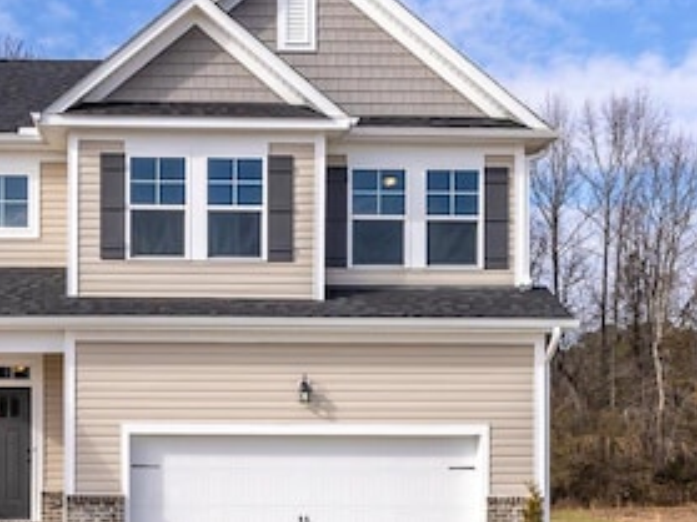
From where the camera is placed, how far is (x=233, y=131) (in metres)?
17.5

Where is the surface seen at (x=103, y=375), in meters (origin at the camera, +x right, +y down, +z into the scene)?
(-3.32, 1.56, 17.01)

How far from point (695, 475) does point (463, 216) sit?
2837 cm

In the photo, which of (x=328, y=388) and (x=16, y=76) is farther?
(x=16, y=76)

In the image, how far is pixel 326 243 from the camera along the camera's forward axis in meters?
18.3

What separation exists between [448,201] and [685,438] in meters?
29.2

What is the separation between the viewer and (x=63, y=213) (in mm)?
18966

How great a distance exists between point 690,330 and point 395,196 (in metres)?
32.3

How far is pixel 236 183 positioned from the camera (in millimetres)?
17678

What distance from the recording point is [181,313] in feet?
55.5

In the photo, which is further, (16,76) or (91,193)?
(16,76)

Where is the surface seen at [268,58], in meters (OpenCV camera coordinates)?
(-1.14, -2.86, 17.86)

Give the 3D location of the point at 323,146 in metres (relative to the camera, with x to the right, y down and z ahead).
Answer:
(-0.36, -1.62, 17.81)

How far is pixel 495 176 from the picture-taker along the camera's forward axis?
61.8 feet

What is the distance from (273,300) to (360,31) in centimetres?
457

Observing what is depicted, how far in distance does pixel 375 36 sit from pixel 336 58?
703 millimetres

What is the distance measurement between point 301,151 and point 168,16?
2.66 m

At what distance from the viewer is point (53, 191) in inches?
747

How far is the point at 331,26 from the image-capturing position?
63.3ft

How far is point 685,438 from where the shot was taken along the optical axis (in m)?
45.2
